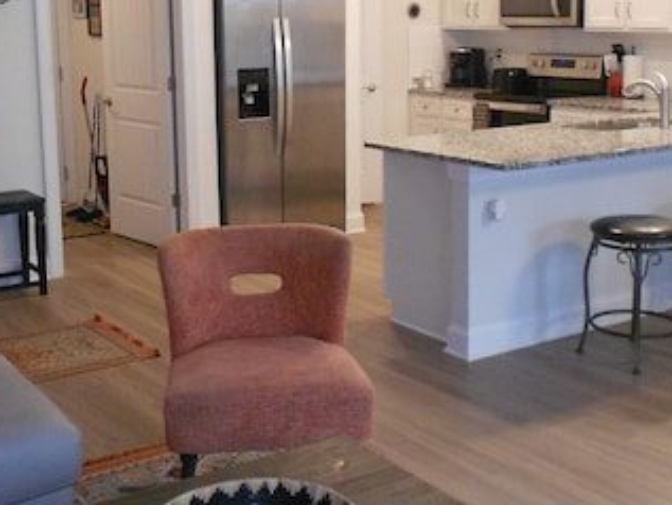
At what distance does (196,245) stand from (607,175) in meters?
2.19

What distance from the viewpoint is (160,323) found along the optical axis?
5.03 m

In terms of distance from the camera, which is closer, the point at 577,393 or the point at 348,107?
the point at 577,393

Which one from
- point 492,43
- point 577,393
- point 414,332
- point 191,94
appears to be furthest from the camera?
point 492,43

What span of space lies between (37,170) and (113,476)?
280 centimetres

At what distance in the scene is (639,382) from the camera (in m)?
4.12

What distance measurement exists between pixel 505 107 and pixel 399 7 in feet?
4.40

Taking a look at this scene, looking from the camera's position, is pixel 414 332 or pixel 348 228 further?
pixel 348 228

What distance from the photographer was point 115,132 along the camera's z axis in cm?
697

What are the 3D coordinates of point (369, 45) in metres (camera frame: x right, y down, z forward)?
(0.25, -1.54, 7.54)

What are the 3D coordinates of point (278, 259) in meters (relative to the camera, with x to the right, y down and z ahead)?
(-0.19, 0.02, 3.39)

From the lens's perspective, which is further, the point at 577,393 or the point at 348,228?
the point at 348,228

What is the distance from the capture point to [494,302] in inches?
175

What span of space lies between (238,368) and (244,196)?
3499mm

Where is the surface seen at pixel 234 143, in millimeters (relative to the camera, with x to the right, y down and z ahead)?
(-638, -687, 6399)

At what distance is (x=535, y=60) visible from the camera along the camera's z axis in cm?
751

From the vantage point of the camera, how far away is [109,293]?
5.59 m

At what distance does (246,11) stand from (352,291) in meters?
1.97

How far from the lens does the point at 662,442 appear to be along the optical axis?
11.7 ft

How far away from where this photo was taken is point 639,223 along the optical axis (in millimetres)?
4215

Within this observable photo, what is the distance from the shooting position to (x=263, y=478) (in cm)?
221

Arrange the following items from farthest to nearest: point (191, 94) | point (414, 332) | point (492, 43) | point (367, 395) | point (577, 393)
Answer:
point (492, 43)
point (191, 94)
point (414, 332)
point (577, 393)
point (367, 395)

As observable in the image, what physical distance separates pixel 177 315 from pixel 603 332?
7.21 feet
